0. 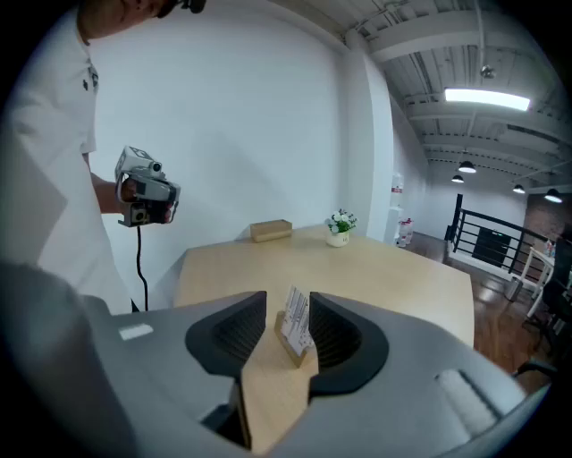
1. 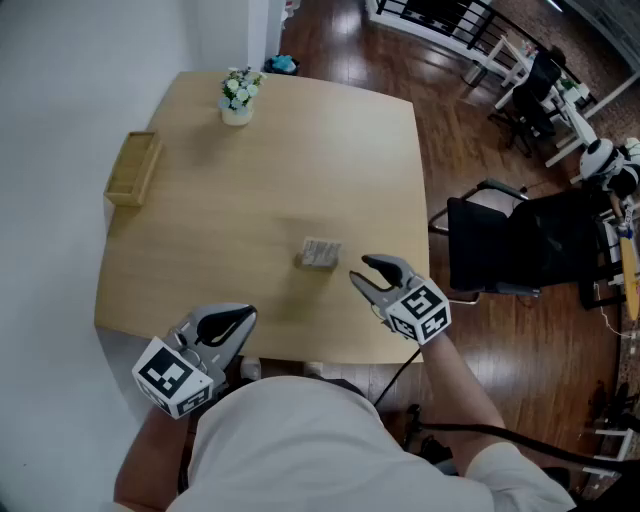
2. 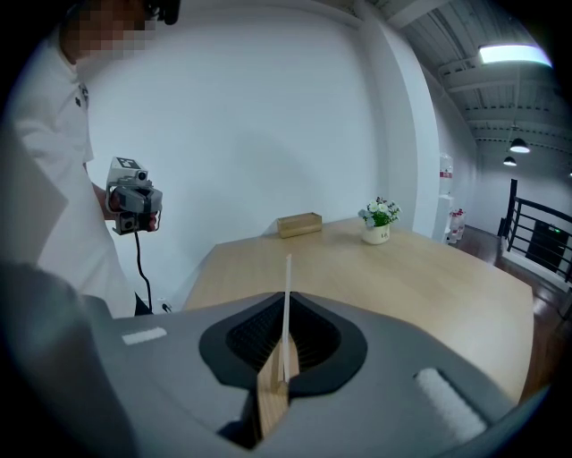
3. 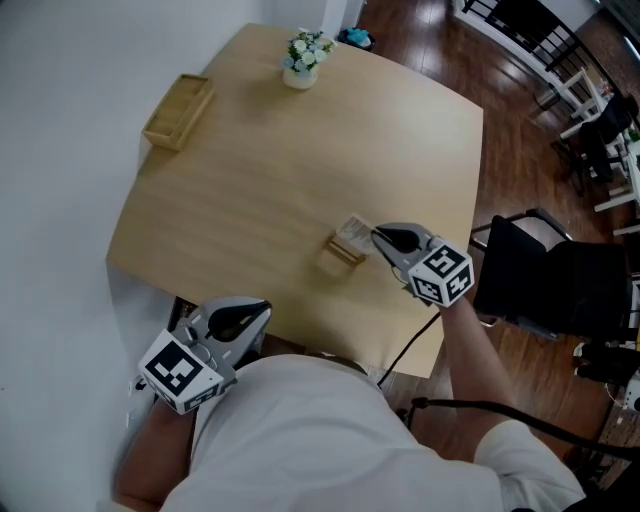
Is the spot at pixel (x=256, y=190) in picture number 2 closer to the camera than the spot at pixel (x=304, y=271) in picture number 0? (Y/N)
N
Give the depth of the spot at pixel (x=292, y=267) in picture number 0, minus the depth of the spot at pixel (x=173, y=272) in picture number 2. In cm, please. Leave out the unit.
-18.3
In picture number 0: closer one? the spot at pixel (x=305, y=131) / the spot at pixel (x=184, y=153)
spot at pixel (x=184, y=153)
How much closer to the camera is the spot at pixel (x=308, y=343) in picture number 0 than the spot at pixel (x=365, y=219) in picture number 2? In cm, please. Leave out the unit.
30.7
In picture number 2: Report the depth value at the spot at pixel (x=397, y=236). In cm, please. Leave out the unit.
53.3
